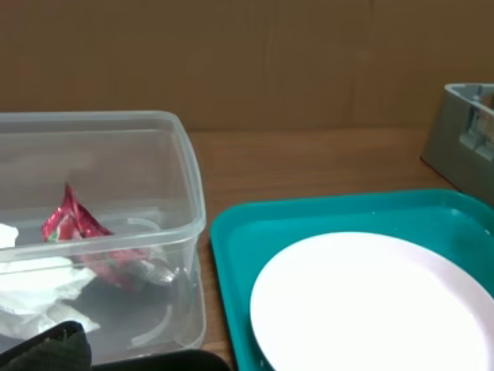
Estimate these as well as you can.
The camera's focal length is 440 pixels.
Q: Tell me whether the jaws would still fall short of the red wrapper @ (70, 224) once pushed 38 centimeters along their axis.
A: No.
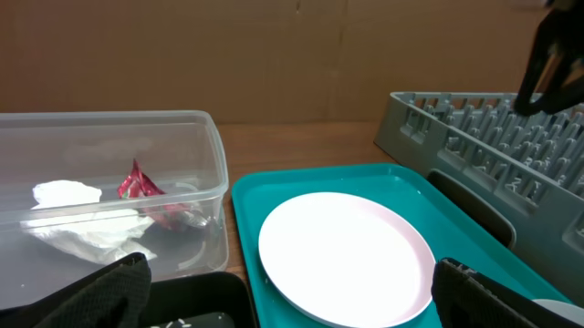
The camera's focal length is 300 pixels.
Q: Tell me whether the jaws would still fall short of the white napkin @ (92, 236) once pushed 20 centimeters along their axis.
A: No.
